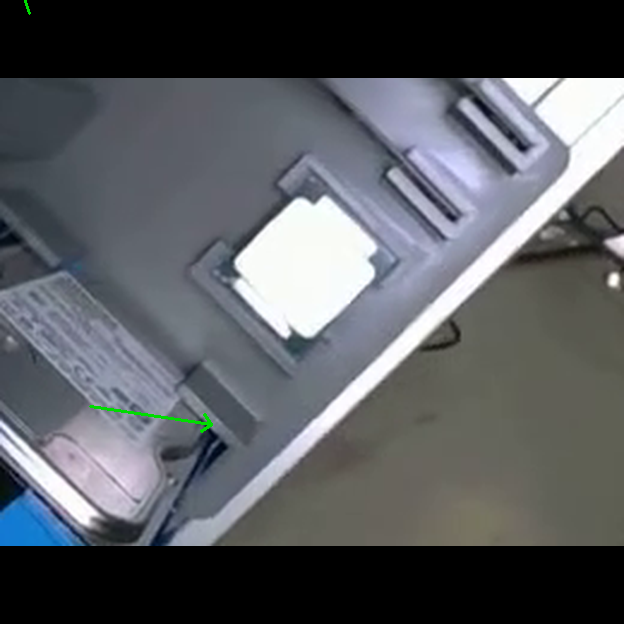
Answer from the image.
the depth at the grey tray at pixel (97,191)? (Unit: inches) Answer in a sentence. The grey tray at pixel (97,191) has a depth from the camera of 14.5 inches.
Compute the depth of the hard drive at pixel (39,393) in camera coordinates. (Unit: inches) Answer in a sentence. In this image, the depth of the hard drive at pixel (39,393) is roughly 10.1 inches.
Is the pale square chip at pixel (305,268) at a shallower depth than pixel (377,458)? Yes
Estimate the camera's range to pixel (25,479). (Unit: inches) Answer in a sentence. The range from the camera to pixel (25,479) is 9.0 inches.
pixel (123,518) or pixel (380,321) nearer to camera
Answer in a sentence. Out of pixel (123,518) and pixel (380,321), closest to the camera is pixel (123,518).
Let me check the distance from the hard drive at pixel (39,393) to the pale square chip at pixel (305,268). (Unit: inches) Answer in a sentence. The distance from the hard drive at pixel (39,393) to the pale square chip at pixel (305,268) is 4.9 inches.
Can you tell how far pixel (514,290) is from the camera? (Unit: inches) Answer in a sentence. In this image, the depth of pixel (514,290) is roughly 48.5 inches.
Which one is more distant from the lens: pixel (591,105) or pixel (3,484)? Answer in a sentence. Between pixel (591,105) and pixel (3,484), the object deeper in the scene is pixel (591,105).
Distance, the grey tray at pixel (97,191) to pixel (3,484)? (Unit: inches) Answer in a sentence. The 3D distance between the grey tray at pixel (97,191) and pixel (3,484) comes to 6.4 inches.
